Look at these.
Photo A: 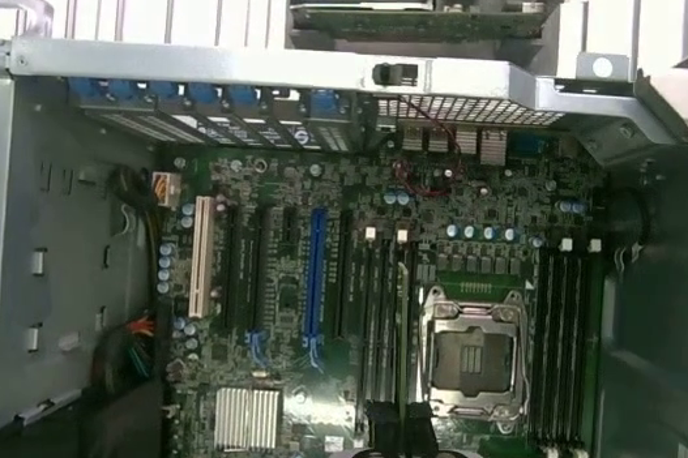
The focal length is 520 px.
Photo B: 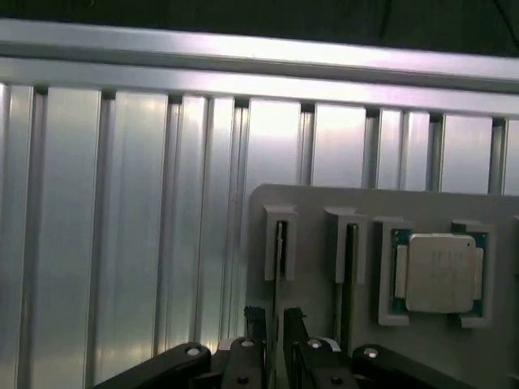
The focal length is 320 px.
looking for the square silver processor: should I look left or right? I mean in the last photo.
right

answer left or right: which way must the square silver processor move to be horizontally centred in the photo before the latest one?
left

